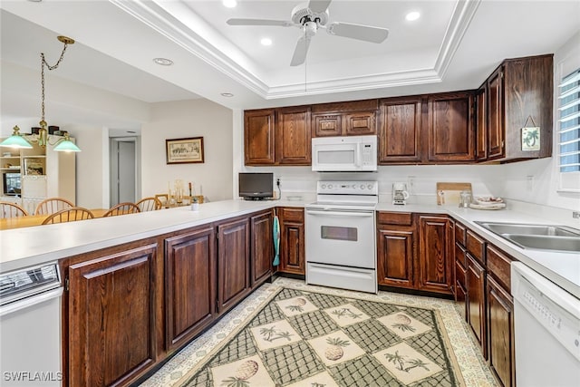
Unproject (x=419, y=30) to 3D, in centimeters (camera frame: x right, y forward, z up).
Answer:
(114, 247, 144)

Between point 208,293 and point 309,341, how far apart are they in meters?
0.86

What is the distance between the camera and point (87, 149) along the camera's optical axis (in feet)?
18.8

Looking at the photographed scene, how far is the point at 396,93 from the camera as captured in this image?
3.12m

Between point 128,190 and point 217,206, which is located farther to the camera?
point 128,190

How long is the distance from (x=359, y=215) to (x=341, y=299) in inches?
35.2

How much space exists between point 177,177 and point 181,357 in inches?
134

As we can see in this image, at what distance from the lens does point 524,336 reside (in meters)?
1.20

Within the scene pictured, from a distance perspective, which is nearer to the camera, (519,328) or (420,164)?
(519,328)

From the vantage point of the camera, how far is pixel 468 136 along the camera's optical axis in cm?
299

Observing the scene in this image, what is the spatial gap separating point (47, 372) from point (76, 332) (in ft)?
0.53

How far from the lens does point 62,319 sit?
48.8 inches

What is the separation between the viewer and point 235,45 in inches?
107

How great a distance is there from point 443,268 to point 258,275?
1.89 meters

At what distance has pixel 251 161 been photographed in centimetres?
391

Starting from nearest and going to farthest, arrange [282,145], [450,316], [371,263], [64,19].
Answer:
[64,19], [450,316], [371,263], [282,145]

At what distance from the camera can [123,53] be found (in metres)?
2.16

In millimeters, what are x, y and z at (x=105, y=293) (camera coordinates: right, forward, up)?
(-939, 1428, -508)

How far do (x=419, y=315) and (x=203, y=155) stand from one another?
3.73 metres

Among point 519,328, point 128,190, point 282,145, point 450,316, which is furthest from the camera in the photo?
point 128,190

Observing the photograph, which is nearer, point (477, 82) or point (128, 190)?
point (477, 82)

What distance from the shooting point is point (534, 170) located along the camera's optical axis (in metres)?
2.39

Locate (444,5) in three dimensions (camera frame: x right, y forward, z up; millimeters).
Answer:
(1157, 2100, 1405)
